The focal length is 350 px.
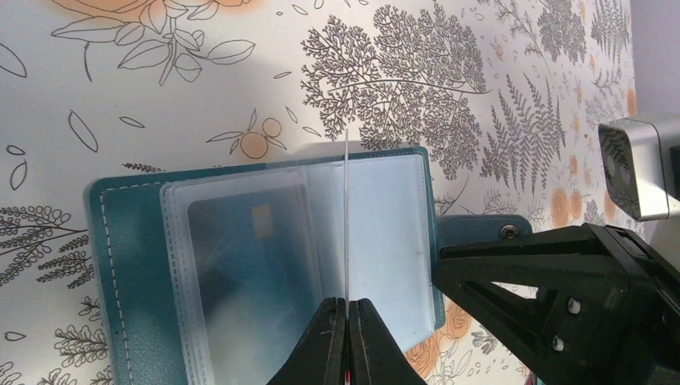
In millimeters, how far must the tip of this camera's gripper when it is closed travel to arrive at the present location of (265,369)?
42

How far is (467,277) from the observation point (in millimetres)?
178

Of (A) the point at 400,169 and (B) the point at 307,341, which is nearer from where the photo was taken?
(B) the point at 307,341

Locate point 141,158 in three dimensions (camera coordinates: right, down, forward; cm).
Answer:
(-6.6, -1.1, 11.3)

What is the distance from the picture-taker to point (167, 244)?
0.305ft

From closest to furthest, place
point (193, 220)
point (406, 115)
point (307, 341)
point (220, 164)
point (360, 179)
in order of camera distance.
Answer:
point (307, 341)
point (193, 220)
point (220, 164)
point (360, 179)
point (406, 115)

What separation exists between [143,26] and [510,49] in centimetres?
25.9

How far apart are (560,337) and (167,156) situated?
184 mm

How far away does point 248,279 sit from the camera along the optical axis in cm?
10.8

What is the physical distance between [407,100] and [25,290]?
17.7 centimetres

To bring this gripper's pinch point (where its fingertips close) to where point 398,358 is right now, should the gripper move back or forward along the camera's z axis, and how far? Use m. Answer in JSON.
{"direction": "back", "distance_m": 0.034}

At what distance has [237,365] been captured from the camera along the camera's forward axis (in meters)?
0.109

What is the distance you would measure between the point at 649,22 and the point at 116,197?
0.737 metres

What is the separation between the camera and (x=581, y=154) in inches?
14.08

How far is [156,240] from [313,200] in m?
0.057

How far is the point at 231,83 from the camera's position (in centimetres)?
13.3

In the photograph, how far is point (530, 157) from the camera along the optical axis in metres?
0.285

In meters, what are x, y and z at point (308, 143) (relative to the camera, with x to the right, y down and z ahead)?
(-0.015, -0.021, 0.153)

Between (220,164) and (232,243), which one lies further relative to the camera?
(220,164)

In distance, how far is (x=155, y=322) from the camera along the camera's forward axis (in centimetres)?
9.6

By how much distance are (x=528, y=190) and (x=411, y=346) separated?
17.4cm

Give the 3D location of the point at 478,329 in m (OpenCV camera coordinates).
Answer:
(0.091, 0.092, 0.231)

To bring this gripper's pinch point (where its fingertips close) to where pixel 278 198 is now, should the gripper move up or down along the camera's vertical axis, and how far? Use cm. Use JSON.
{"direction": "up", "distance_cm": 3.2}

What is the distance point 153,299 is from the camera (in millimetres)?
95

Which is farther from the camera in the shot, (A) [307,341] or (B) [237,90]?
(B) [237,90]

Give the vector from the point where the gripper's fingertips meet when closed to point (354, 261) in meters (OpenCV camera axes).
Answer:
(0.004, -0.004, 0.058)

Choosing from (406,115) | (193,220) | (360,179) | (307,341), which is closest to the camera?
(307,341)
